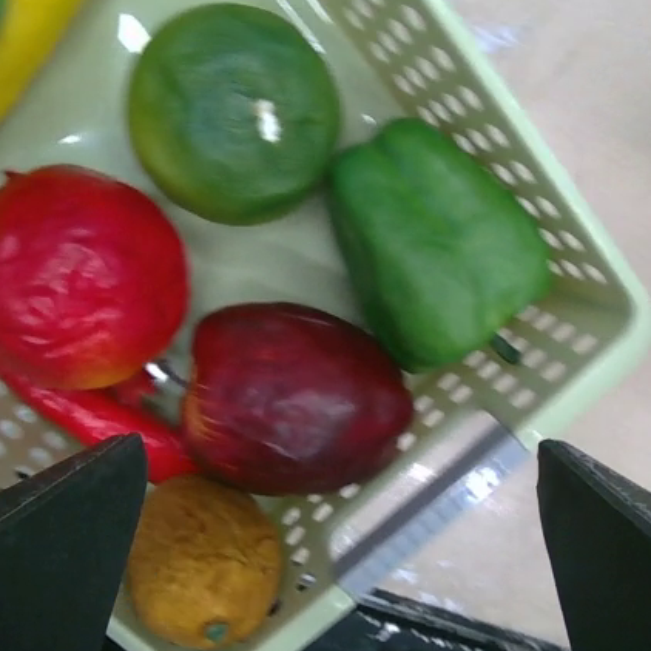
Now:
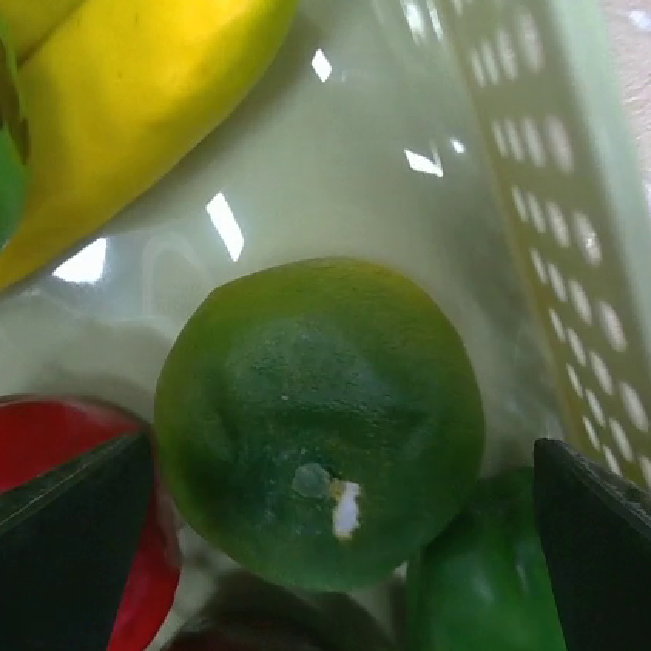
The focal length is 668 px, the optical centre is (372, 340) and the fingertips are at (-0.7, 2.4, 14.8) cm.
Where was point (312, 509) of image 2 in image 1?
[246, 129]
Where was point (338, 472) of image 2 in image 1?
[253, 95]
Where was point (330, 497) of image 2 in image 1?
[253, 115]
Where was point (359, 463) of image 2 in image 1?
[264, 85]
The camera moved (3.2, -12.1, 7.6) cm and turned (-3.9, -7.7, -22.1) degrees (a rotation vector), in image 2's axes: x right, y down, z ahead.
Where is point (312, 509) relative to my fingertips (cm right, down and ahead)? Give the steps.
Match in image 1: (246, 129)
Lens distortion: small
Corrected for the turn = (246, 129) rotated by (3.9, 7.7, 22.1) degrees = (431, 65)
Disparity in y = 65 - 509 = -444 px
Pixels from centre = 65 - 340 = -275 px
Depth = (focal length * move down - pixels from centre * move ahead) / disparity = (668 * (-12.1) - (-275) * 7.6) / (-444) = (-8082.8 - (-2090)) / (-444) = -5992.8 / (-444) = 13.5 cm
Right of the camera = (x - centre x) * depth / focal length = (312 - 372) * 13.5 / 668 = -1.2 cm
Down from the camera = (y - centre y) * depth / focal length = (509 - 340) * 13.5 / 668 = 3.4 cm
Offset = (right, down, depth) - fingertips = (-1.2, 3.4, 13.5) - (-0.7, 2.4, 14.8) = (-0.5, 1.0, -1.3) cm
Is that point where the fingertips would close? yes
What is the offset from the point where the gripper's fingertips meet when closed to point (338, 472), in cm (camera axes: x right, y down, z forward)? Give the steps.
Match in image 1: (253, 95)
Lens distortion: small
Corrected for the turn = (253, 95) rotated by (3.9, 7.7, 22.1) degrees = (451, 34)
Disparity in y = 34 - 472 = -438 px
Pixels from centre = 34 - 340 = -306 px
Depth = (focal length * move down - pixels from centre * move ahead) / disparity = (668 * (-12.1) - (-306) * 7.6) / (-438) = (-8082.8 - (-2325.6)) / (-438) = -5757.2 / (-438) = 13.1 cm
Right of the camera = (x - centre x) * depth / focal length = (338 - 372) * 13.1 / 668 = -0.7 cm
Down from the camera = (y - centre y) * depth / focal length = (472 - 340) * 13.1 / 668 = 2.6 cm
Offset = (right, down, depth) - fingertips = (-0.7, 2.6, 13.1) - (-0.7, 2.4, 14.8) = (0.0, 0.2, -1.7) cm
Is that point where the fingertips would close? maybe
